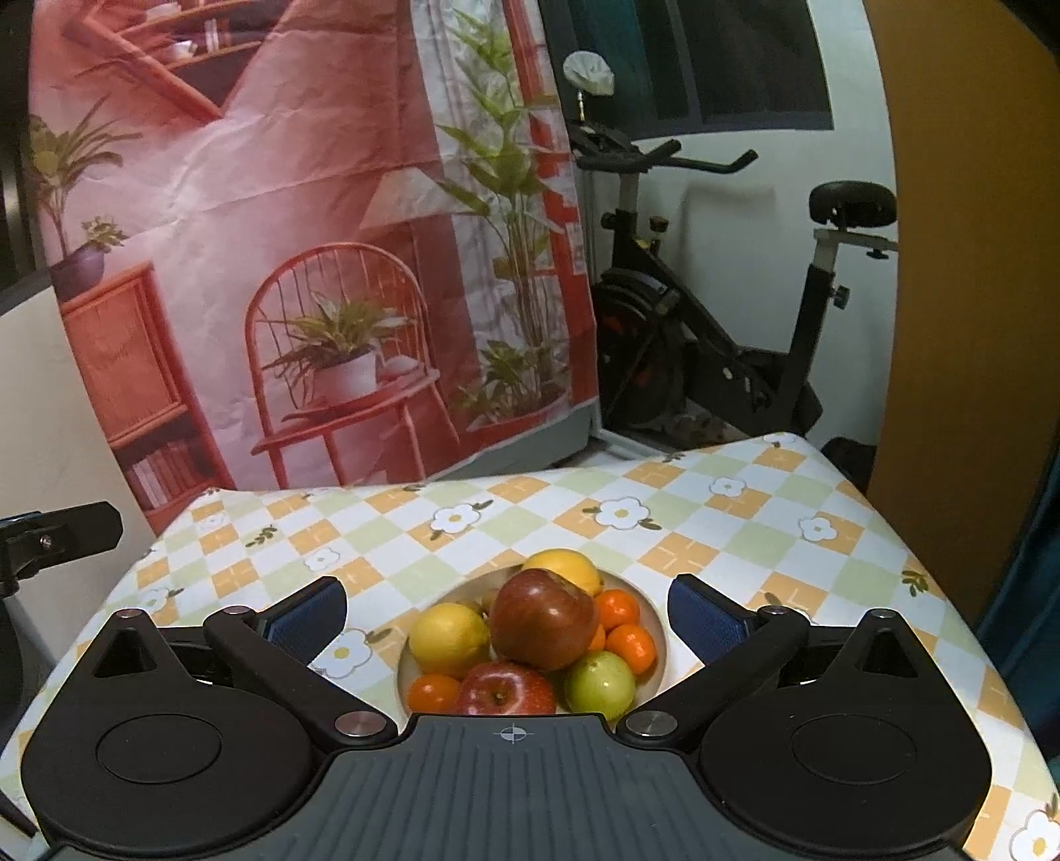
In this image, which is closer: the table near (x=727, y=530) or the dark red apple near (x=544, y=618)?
the dark red apple
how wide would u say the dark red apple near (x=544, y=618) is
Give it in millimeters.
64 mm
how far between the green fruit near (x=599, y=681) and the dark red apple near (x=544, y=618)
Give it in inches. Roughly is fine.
2 in
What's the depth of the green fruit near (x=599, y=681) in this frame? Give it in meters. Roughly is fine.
0.27 m
